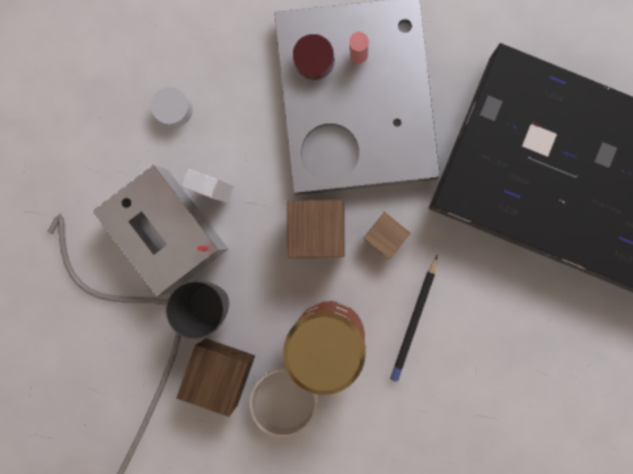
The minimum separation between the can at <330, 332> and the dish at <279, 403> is 0.8 centimetres.
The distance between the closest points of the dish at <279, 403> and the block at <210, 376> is 0.9 centimetres.
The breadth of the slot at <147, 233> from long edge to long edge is 1.5 centimetres.
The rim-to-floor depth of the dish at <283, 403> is 1.8 centimetres.
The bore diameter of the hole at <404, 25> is 1.3 centimetres.
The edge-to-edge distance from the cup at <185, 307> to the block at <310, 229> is 6.5 centimetres.
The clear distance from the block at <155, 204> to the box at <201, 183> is 1.1 centimetres.
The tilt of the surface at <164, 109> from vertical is 90 degrees.
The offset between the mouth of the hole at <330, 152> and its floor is 1.2 centimetres.
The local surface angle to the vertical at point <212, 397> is 90 degrees.
